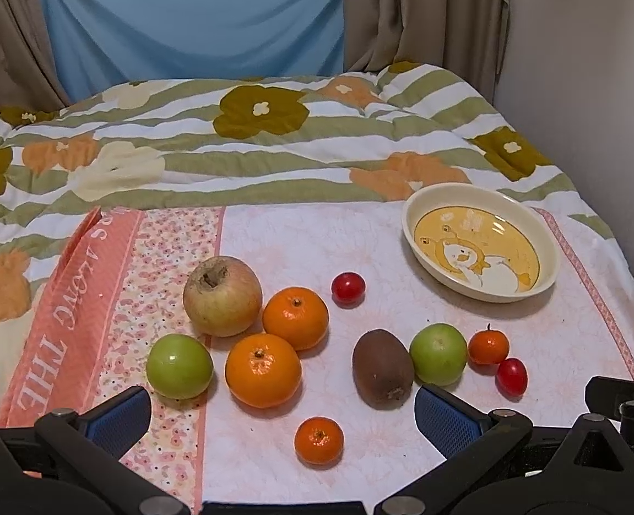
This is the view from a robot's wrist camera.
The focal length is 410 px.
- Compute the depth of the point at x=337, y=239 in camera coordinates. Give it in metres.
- 0.49 m
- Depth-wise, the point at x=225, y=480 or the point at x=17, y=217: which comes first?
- the point at x=225, y=480
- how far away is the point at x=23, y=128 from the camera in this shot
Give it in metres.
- 1.09 m
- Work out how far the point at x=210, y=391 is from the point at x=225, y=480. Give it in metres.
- 0.08 m
